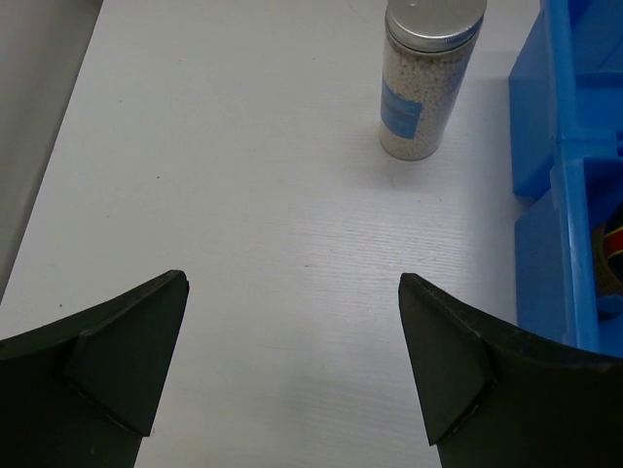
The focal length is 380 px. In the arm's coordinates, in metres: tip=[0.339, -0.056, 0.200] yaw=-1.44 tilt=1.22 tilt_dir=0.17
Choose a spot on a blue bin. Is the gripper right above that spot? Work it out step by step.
Blue bin: pixel (566, 83)
Going straight down, the gripper lands at: (321, 329)
Offset right in the image: about 0.166 m
Offset up in the image: about 0.140 m
Image right, in the arm's axes = (cos(yaw), sin(yaw)) = (cos(-1.44), sin(-1.44)) = (0.130, -0.991)
Image up, in the arm's axes = (-sin(yaw), cos(yaw)) = (0.991, 0.130)
Move = offset right * image right + offset up * image up = 0.166 * (0.130, -0.991) + 0.140 * (0.991, 0.130) = (0.160, -0.146) m
Goal = tip + move = (0.339, -0.056) + (0.160, -0.146) = (0.499, -0.202) m
Distance to move = sqrt(0.160^2 + (-0.146)^2) = 0.217 m
Lined up (within 0.02 m)? 0.217 >= 0.02, so no
